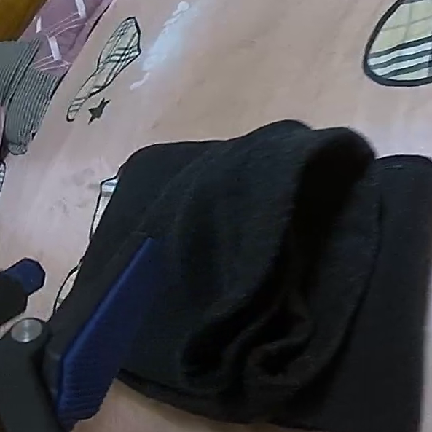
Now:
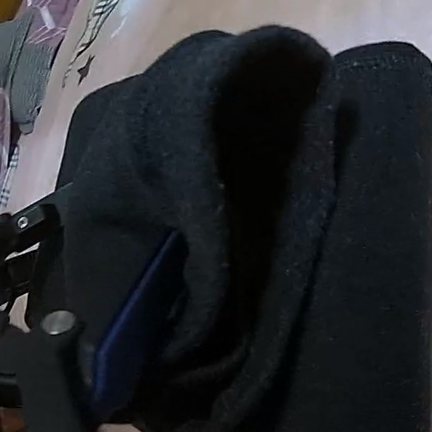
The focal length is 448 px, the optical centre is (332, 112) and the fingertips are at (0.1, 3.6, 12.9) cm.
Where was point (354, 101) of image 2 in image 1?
[390, 194]
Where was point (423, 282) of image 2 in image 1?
[420, 308]
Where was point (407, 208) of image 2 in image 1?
[417, 259]
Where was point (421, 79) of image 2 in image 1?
out of view
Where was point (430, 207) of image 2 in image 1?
[427, 263]
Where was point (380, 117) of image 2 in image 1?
[407, 201]
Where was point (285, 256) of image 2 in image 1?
[341, 268]
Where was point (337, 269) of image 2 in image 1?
[380, 284]
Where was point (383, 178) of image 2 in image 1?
[405, 242]
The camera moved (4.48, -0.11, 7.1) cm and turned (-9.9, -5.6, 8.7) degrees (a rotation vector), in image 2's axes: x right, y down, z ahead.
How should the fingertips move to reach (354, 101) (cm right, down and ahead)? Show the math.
Match in image 1: (390, 194)
Lens distortion: small
Without the rotation = (390, 194) rotated by (9.9, 5.6, -8.7) degrees = (440, 104)
Disparity in x = 440 - 354 = 86 px
Pixels from centre = 440 - 332 = 108 px
Depth = (focal length * move right - pixels from centre * move ahead) / disparity = (448 * 4.48 - 108 * 7.1) / 86 = (2007.04 - 766.8) / 86 = 1240.24 / 86 = 14.4 cm
Right of the camera = (x - centre x) * depth / focal length = (354 - 332) * 14.4 / 448 = 0.7 cm
Down from the camera = (y - centre y) * depth / focal length = (101 - 112) * 14.4 / 448 = -0.4 cm
Offset = (right, down, depth) - fingertips = (0.7, -0.4, 14.4) - (0.1, 3.6, 12.9) = (0.6, -4.0, 1.5) cm
If I closed now, would that point be between the fingertips? no
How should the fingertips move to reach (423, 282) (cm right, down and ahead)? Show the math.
Match in image 1: (420, 308)
Lens distortion: too large to triangulate
Estimated depth ≈ 11.3 cm
Right of the camera ≈ 2.5 cm
Down from the camera ≈ 4.6 cm
Offset = (right, down, depth) - fingertips = (2.5, 4.6, 11.3) - (0.1, 3.6, 12.9) = (2.4, 1.0, -1.6) cm
If I closed now, would that point be between the fingertips? maybe
